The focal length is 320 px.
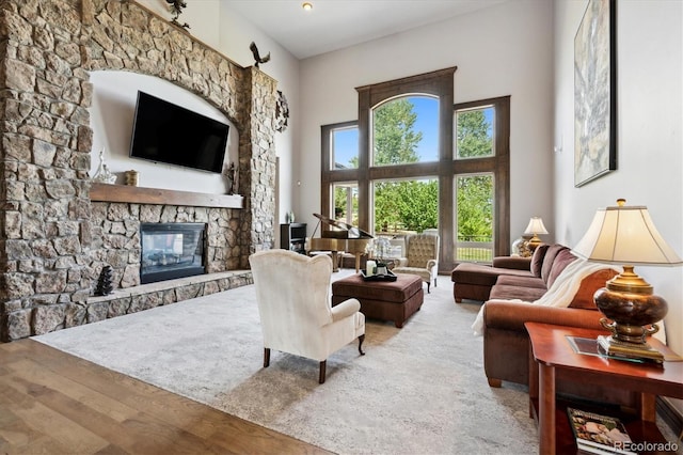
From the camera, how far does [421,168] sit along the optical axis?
7434mm

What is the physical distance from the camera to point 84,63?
3697mm

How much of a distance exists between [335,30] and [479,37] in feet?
10.7

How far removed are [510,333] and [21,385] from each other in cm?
340

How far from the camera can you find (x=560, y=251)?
3.52 m

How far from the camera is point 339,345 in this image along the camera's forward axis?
2439 mm

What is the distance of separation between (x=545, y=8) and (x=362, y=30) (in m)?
3.78

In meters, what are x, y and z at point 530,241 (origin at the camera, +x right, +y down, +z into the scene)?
(3.34, 0.25, 5.56)

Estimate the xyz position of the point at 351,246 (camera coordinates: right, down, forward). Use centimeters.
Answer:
(20, 36, 614)

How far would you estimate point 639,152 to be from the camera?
233cm

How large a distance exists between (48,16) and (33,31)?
0.26 metres

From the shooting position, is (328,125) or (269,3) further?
(328,125)

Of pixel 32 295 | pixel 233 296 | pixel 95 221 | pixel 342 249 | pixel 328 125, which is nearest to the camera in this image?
pixel 32 295

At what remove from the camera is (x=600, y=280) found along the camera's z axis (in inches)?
79.1

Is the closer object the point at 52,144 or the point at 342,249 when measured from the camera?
the point at 52,144

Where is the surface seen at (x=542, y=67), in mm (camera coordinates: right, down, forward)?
(3985, -3161, 6246)

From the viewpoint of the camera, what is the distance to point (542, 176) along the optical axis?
625 centimetres

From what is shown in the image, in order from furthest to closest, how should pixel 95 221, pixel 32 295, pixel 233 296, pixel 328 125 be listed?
pixel 328 125
pixel 233 296
pixel 95 221
pixel 32 295

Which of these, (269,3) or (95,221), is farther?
(269,3)

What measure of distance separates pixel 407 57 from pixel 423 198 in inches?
134

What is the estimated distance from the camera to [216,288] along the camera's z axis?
17.1ft

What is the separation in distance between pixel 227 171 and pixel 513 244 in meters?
5.74

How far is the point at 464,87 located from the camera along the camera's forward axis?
22.8 ft
